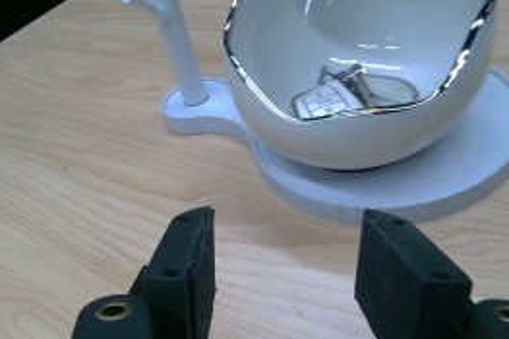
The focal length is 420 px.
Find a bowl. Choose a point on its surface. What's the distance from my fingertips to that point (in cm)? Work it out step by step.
Where the fingertips would meet: at (285, 260), depth ≈ 11.2 cm
Bowl: at (357, 68), depth ≈ 26.2 cm
Ahead = object depth − fingertip depth = 26.2 − 11.2 = 15.0 cm
Right of the fingertips ≈ 5.7 cm
Down from the fingertips ≈ -10.9 cm
Straight-line distance = √(ahead² + right² + down²) = √(15.0² + 5.7² + (-10.9)²) = 19.4 cm
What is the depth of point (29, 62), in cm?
50.1
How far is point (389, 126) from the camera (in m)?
0.187
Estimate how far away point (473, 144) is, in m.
0.240
